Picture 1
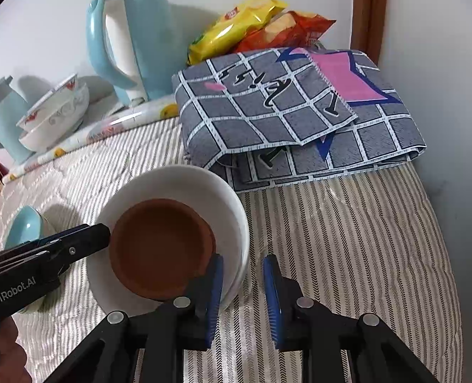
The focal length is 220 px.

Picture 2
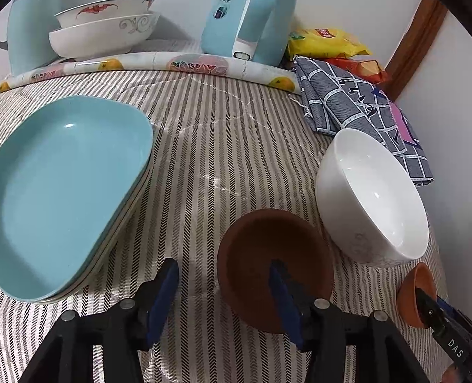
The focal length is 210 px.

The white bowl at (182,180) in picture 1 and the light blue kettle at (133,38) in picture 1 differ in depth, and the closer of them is the white bowl.
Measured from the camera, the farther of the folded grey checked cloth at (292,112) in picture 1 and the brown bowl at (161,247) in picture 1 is the folded grey checked cloth.
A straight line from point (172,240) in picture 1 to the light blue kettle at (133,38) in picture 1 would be 28.7 cm long.
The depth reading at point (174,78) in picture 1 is 25.0 cm.
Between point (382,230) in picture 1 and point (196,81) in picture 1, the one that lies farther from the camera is point (196,81) in picture 1.
